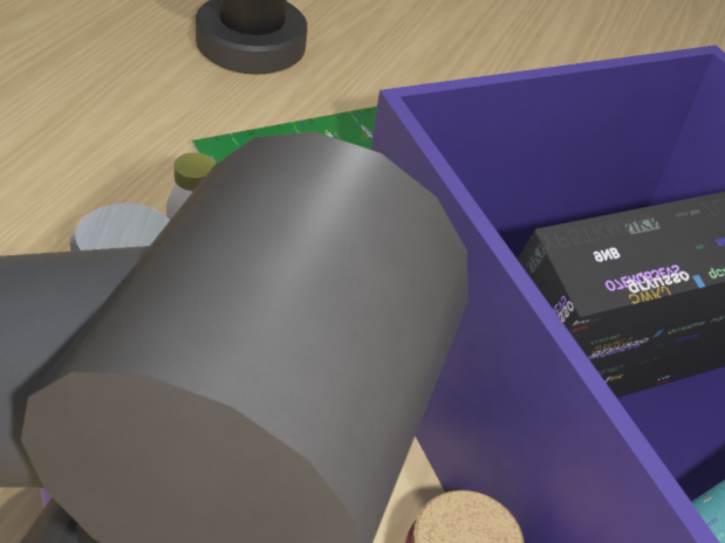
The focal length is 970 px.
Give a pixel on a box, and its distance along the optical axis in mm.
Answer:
(686, 277), 580 mm

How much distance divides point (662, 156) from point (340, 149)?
0.587m

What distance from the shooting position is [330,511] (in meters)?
0.253

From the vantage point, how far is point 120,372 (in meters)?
0.245

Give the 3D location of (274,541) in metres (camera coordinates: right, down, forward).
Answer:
(-0.024, 0.075, 0.273)

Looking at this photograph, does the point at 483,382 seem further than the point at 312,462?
Yes

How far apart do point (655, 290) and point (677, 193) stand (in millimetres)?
300

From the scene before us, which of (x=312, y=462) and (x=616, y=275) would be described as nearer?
(x=312, y=462)

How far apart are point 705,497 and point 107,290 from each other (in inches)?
16.33

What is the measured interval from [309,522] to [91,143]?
74.6cm

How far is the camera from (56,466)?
0.287m

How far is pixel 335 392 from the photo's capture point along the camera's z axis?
0.842 feet

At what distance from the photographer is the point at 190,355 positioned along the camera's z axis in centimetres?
24.8

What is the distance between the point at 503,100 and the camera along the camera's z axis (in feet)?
2.331

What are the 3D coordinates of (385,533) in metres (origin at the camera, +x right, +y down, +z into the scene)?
(0.016, 0.182, 0.676)

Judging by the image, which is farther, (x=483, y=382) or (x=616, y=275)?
(x=483, y=382)

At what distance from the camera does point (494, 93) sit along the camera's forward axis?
0.702 meters

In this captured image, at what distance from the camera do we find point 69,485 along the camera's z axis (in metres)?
0.291
